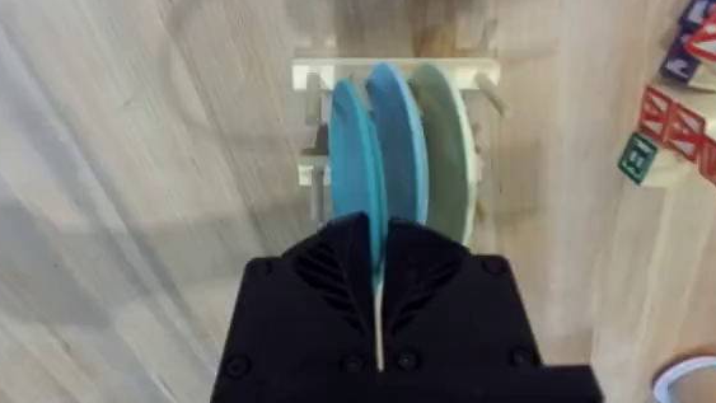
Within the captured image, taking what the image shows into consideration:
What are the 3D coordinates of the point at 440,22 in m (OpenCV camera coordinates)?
(0.050, -0.108, 0.278)

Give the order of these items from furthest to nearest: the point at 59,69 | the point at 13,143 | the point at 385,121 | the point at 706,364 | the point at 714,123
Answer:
the point at 706,364 → the point at 13,143 → the point at 59,69 → the point at 714,123 → the point at 385,121

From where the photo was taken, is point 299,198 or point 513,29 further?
point 299,198

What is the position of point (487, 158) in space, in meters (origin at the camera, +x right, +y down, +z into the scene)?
(0.093, -0.031, 0.331)

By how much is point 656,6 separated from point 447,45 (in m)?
0.131

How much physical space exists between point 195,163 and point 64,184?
9.2 cm

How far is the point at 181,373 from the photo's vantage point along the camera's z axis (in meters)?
0.440

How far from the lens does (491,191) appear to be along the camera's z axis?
34.7 cm

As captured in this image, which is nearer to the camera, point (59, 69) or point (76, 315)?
point (59, 69)

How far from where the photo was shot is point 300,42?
280 millimetres

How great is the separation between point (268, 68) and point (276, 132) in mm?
44

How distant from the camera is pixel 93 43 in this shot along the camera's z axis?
0.904ft

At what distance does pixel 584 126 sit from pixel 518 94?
5.8cm

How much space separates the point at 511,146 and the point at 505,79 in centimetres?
5.1

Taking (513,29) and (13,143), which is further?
(13,143)

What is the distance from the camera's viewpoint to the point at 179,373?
440 millimetres

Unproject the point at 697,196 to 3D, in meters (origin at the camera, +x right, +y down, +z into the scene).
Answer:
(0.270, -0.004, 0.360)

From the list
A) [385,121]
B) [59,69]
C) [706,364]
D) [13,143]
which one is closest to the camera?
[385,121]

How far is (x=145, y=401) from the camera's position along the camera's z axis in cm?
46.0

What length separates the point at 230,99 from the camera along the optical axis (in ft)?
0.977

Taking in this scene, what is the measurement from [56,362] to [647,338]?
0.557m

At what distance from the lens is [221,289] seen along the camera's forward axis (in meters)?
0.385

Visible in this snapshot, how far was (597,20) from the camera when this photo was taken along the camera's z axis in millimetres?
282
